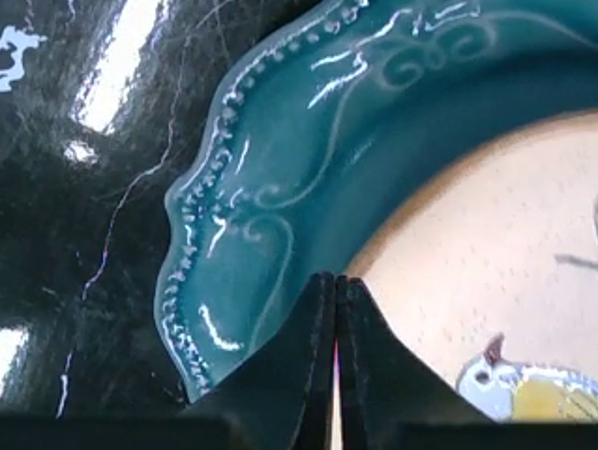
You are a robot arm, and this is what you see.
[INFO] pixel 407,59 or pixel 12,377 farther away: Pixel 12,377
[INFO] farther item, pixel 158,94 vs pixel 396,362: Pixel 158,94
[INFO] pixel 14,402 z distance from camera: 10 in
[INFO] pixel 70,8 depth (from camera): 7 in
